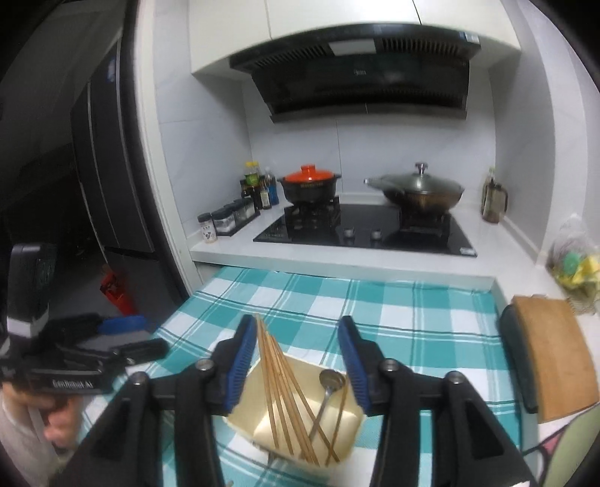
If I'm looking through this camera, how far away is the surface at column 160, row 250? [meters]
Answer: In this image, the depth of the surface at column 160, row 250 is roughly 0.796 meters.
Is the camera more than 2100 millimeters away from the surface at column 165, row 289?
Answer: no
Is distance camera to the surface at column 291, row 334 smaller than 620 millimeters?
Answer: yes
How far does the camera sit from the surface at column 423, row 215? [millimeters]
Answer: Measured from the camera, the surface at column 423, row 215 is 686 millimeters away.
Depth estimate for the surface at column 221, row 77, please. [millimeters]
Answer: Looking through the camera, the surface at column 221, row 77 is about 800 millimeters away.
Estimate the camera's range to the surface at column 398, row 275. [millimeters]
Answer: Relative to the camera, the surface at column 398, row 275 sits at a depth of 557 millimeters.
